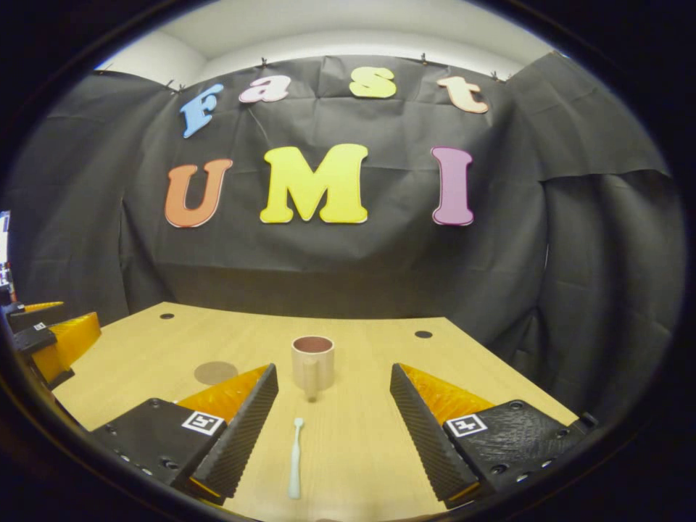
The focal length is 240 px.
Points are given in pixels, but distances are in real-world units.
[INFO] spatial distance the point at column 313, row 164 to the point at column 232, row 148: 35.9 cm
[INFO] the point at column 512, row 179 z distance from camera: 67.5 cm
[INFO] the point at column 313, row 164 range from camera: 74.2 cm
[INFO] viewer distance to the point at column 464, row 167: 67.3 cm
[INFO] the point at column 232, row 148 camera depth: 73.8 cm
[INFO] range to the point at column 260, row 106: 72.4 cm
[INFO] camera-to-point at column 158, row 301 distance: 76.6 cm
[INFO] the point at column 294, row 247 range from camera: 74.4 cm
